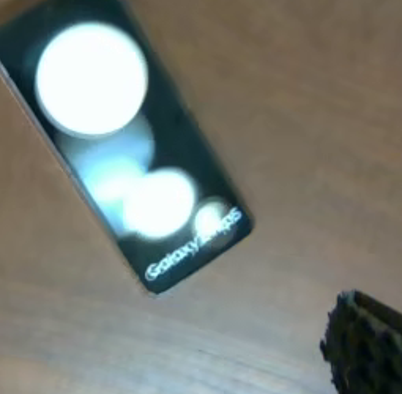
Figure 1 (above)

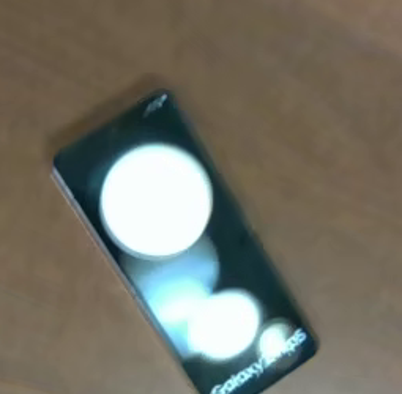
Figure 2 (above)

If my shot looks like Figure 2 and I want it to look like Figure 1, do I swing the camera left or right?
right
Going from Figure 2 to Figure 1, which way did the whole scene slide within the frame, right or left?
left
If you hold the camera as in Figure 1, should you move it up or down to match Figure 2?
up
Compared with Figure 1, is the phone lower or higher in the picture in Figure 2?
lower
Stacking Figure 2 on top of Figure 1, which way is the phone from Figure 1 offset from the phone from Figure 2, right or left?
left
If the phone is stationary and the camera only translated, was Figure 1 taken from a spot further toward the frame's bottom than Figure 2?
yes
